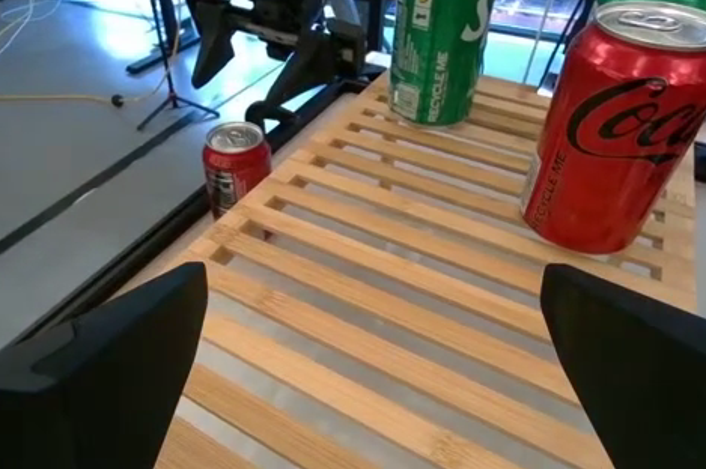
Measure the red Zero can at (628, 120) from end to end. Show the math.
True span: about 12.5 cm
Endpoints: (585, 252), (667, 5)
Span in the image = sqrt((667 - 585)^2 + (252 - 5)^2) = 260 px
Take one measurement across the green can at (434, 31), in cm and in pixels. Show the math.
True span: about 6.1 cm
Endpoints: (396, 27), (484, 38)
Span in the image = sqrt((484 - 396)^2 + (38 - 27)^2) = 89 px
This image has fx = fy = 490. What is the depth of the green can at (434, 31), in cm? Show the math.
Depth = focal length * true span / span in the image = 490 * 6.1 / 89 = 33.6 cm
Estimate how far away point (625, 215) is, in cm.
24.6
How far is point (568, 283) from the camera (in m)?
0.10
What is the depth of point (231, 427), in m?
0.21
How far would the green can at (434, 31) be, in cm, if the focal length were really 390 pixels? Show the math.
Depth = focal length * true span / span in the image = 390 * 6.1 / 89 = 26.7 cm
